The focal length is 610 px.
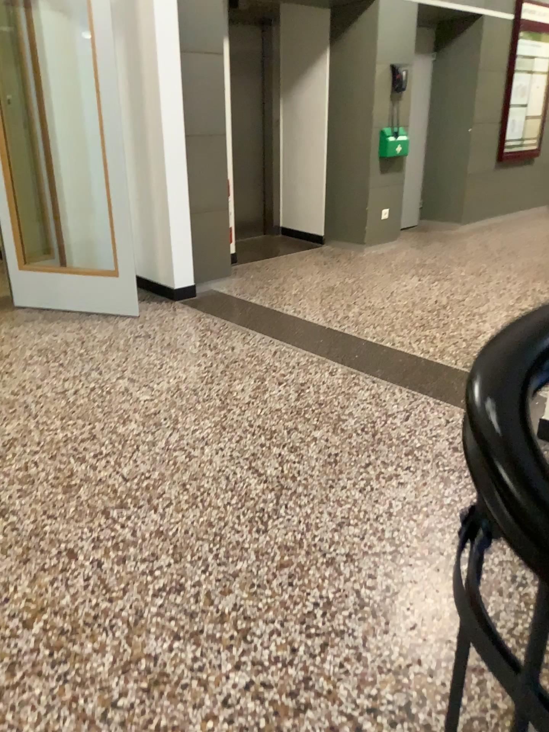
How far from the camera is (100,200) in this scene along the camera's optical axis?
3701 mm

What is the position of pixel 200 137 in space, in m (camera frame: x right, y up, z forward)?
(-0.50, 1.52, 4.16)

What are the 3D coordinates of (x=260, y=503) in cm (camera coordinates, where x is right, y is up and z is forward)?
(-5, -51, 212)

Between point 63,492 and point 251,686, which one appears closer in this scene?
point 251,686

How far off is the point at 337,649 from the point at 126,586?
0.63 meters

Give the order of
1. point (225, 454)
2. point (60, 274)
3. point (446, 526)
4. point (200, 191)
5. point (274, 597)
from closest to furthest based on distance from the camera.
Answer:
1. point (274, 597)
2. point (446, 526)
3. point (225, 454)
4. point (60, 274)
5. point (200, 191)

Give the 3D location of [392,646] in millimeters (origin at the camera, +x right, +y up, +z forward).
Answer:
(302, -734, 1543)

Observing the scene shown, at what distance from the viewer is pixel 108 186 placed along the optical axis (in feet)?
12.0

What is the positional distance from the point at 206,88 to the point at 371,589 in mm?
3481

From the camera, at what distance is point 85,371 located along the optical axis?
3174 mm

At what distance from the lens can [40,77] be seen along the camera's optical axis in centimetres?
383

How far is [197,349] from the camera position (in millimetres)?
3473

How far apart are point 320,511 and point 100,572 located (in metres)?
0.73

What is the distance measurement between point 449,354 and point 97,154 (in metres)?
2.34

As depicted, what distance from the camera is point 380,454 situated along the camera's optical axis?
94.6 inches

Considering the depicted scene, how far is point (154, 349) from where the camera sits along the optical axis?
3.47 metres

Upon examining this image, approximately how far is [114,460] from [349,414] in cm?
103

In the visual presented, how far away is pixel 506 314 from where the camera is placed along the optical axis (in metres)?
3.91

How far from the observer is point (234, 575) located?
70.5 inches

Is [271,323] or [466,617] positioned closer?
[466,617]

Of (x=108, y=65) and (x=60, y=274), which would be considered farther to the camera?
(x=60, y=274)

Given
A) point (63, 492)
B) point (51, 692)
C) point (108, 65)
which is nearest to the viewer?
point (51, 692)

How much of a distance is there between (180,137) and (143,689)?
11.3ft
